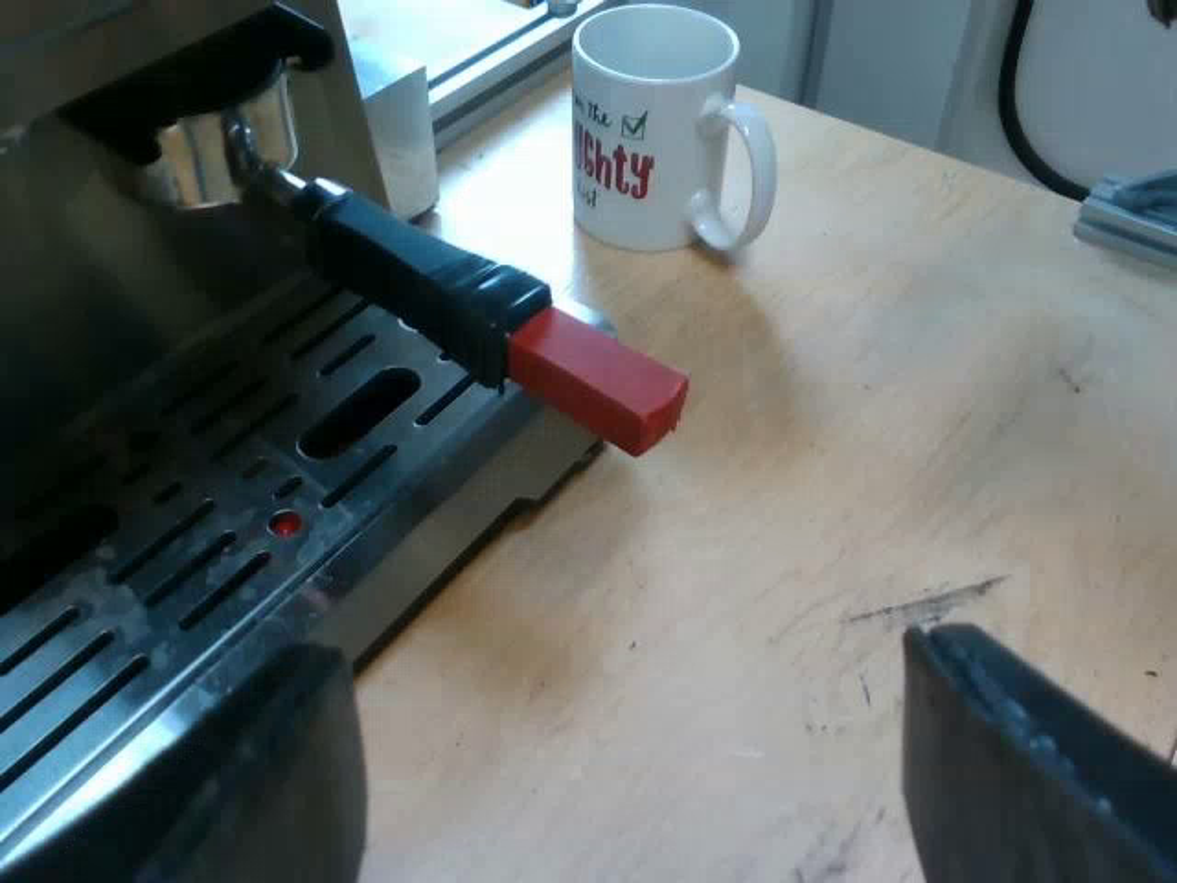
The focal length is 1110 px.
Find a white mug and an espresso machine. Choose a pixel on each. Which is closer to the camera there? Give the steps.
White mug: pixel (655, 109), depth ≈ 52.5 cm
Espresso machine: pixel (254, 460), depth ≈ 39.5 cm
Comparison: 39.5 < 52.5
Answer: espresso machine
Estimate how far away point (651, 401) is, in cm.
28.5
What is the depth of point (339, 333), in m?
0.44
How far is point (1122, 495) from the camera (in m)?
0.47
